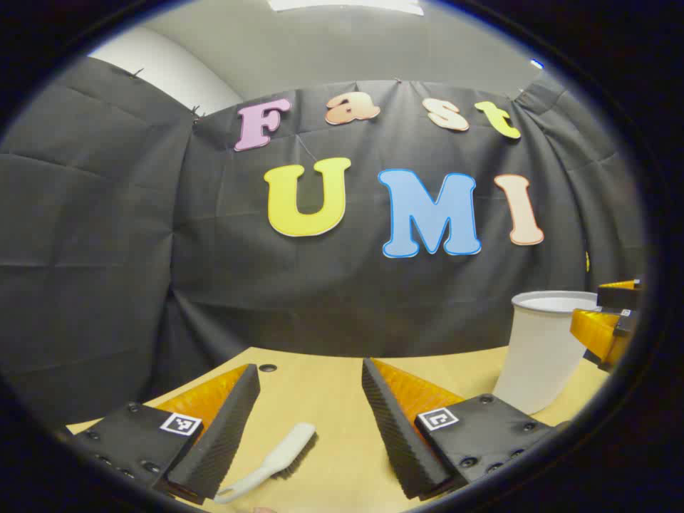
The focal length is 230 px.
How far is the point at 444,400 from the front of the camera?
78 millimetres

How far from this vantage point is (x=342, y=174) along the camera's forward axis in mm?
574

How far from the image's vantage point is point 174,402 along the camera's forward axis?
0.192 ft

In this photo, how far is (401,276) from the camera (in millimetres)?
533

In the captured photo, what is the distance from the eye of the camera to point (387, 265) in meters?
0.538

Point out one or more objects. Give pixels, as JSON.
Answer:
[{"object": "small white plastic broom", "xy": [270, 470]}, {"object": "light wooden desktop", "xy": [327, 385]}]

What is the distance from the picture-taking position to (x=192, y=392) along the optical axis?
73 mm
